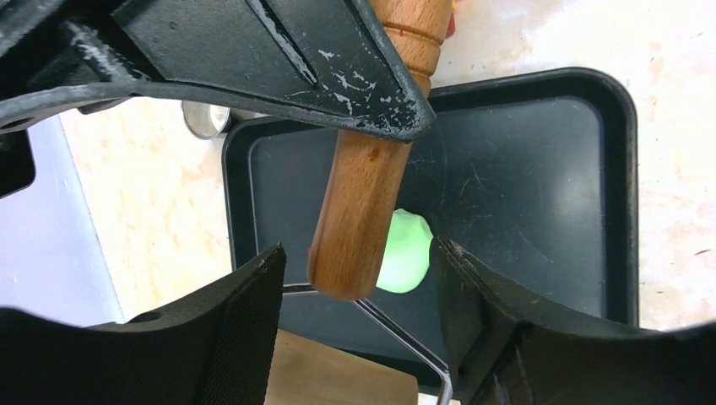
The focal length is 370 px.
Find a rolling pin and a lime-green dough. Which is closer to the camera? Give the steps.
Rolling pin: at (369, 158), depth ≈ 12.0 cm
Lime-green dough: at (406, 257), depth ≈ 29.2 cm
Compare the depths: 12.0 < 29.2
Answer: rolling pin
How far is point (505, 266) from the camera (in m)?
0.28
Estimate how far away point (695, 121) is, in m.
0.22
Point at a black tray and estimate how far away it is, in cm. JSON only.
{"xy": [518, 186], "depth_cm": 27.2}
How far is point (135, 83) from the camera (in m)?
0.09
